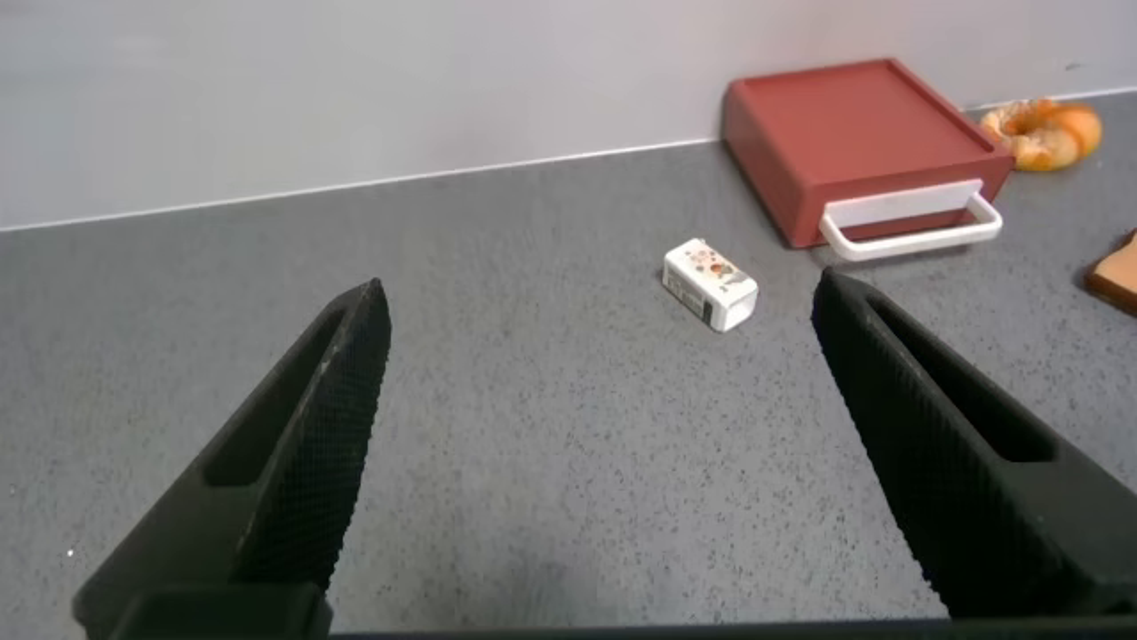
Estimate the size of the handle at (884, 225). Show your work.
Actual size ≈ 15.5 cm
Edge pixels: (824, 235), (994, 208)
Size in the image = √((994 − 824)² + (235 − 208)²) = 172 px
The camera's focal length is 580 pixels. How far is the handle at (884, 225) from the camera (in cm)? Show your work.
Distance = focal length × actual size ÷ size in the image = 580 × 15.5 ÷ 172 = 52.3 cm
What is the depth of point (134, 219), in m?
0.718
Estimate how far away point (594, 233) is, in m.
0.614
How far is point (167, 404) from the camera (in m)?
0.508
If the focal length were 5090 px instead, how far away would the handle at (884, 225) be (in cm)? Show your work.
Distance = focal length × actual size ÷ size in the image = 5090 × 15.5 ÷ 172 = 458.7 cm
